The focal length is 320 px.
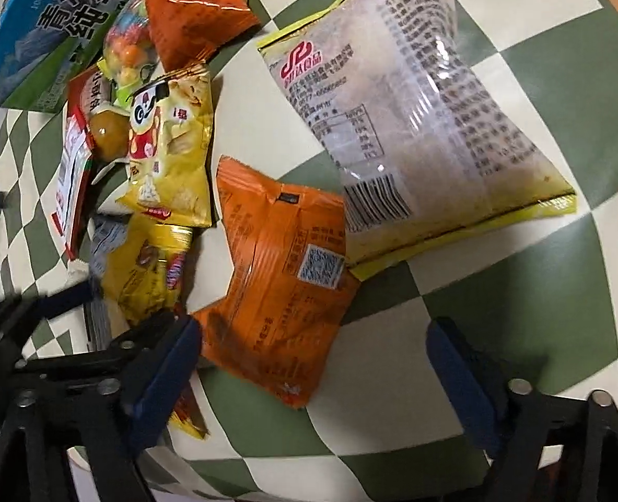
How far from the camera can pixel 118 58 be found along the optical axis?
0.168 meters

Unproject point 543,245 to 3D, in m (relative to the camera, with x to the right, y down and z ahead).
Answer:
(0.087, -0.001, 0.097)

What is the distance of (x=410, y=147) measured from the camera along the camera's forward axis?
0.098 meters

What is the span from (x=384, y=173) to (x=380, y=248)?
0.028 m

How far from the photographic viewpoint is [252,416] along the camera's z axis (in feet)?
0.540

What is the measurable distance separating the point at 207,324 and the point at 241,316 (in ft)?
0.076

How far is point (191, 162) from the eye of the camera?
0.518ft

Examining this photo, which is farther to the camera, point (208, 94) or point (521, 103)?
point (208, 94)

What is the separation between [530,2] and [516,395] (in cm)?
14.7

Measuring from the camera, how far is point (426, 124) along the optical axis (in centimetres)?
9.3

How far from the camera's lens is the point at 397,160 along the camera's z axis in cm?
10.1

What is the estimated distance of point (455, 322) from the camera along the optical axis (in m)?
0.116

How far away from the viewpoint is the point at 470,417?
0.072 meters

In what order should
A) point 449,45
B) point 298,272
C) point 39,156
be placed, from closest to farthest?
1. point 449,45
2. point 298,272
3. point 39,156

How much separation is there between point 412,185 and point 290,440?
0.146 m

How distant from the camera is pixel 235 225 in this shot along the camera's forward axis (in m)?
0.138

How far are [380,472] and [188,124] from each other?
212 millimetres

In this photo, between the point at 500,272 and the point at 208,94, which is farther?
the point at 208,94

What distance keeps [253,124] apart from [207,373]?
143mm

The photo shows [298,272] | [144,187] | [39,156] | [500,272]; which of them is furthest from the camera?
[39,156]

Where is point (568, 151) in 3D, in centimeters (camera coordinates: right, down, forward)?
(9.8, -3.6, 8.8)

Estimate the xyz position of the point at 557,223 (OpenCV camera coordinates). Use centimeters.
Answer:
(9.3, -0.9, 9.4)

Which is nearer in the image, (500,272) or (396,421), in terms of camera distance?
(500,272)
